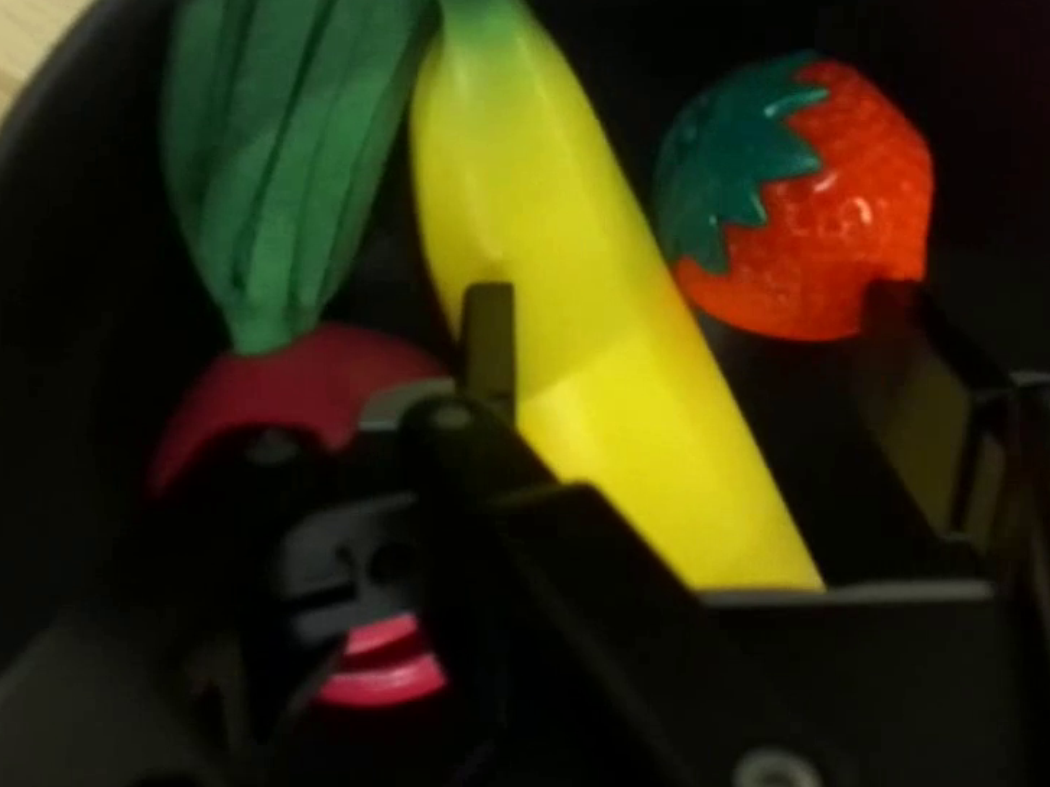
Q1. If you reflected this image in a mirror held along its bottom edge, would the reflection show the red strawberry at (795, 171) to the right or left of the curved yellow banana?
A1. right

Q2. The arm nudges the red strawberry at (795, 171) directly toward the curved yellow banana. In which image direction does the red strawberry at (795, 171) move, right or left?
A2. left

